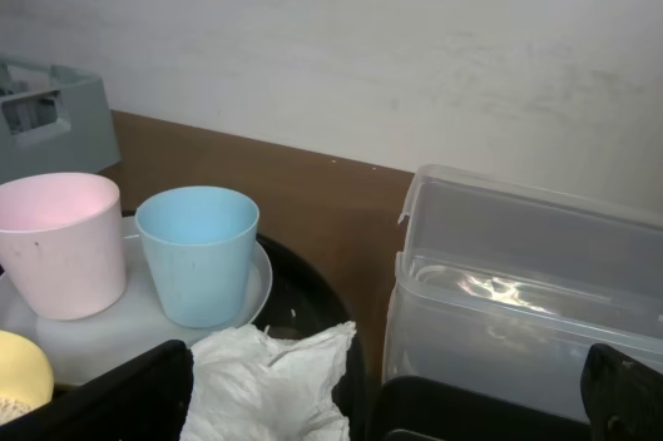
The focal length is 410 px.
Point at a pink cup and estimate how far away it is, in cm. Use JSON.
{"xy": [55, 242], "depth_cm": 23.9}
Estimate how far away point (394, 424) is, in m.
0.25
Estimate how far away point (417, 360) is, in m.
0.26
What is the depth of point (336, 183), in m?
0.56
